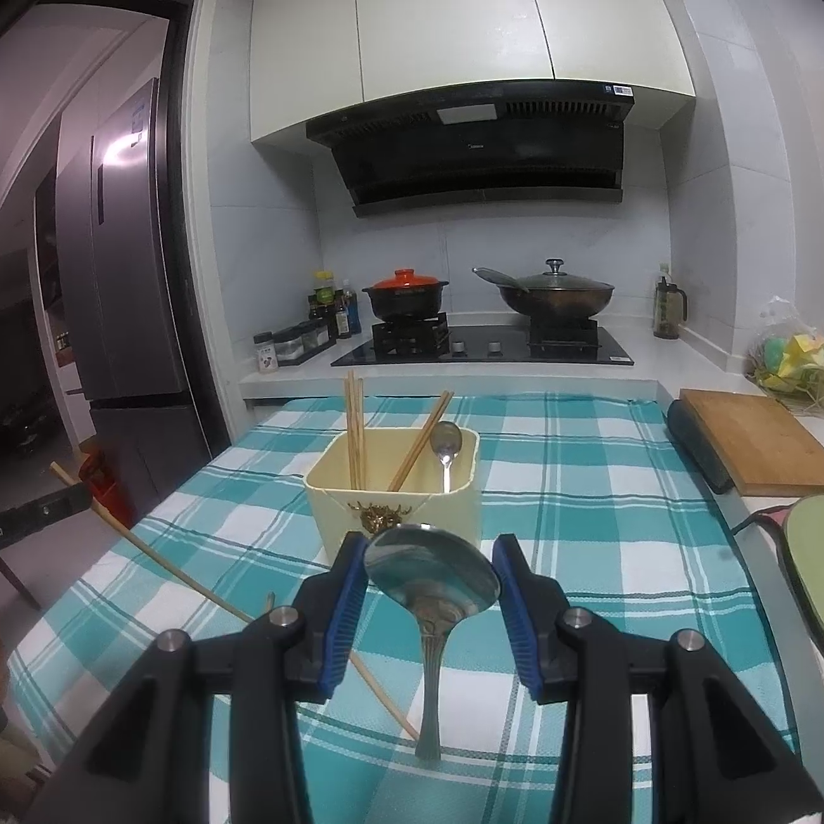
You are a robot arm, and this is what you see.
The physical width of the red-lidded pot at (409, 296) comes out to 19.8 cm.
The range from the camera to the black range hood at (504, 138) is 84.6 cm.
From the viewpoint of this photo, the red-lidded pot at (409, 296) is 99.4 cm away.
